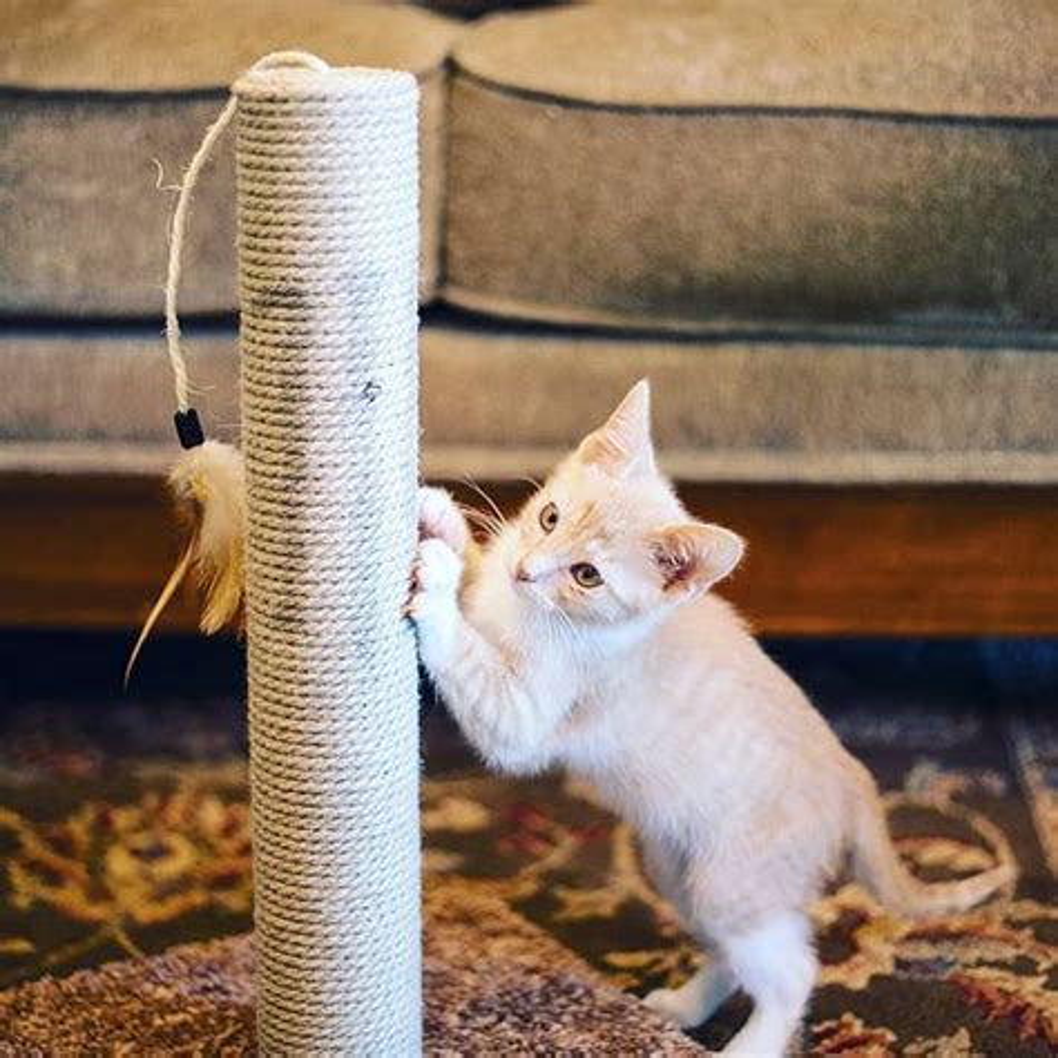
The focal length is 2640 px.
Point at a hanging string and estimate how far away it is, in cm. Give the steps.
Pixel: (175, 248)
Edges: (184, 445), (260, 61)
Apparent size = sqrt((260 - 184)^2 + (445 - 61)^2) = 391 px
Real size: about 18.5 cm
Depth = focal length * real size / apparent size = 2640 * 18.5 / 391 = 124.9 cm
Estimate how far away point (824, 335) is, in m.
1.529
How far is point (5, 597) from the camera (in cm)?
156.7
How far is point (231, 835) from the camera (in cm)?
153.2
